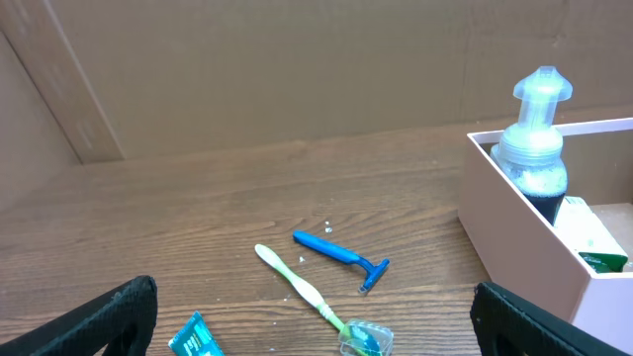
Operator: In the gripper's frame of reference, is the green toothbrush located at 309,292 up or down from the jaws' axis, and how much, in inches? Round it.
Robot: 6 inches down
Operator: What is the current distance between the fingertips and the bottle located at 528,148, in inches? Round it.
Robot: 9 inches
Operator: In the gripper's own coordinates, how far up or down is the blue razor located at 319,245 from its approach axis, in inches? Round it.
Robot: 6 inches down
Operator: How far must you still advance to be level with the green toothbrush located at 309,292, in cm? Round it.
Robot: 15 centimetres
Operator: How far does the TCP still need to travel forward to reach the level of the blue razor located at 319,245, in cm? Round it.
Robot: 20 centimetres
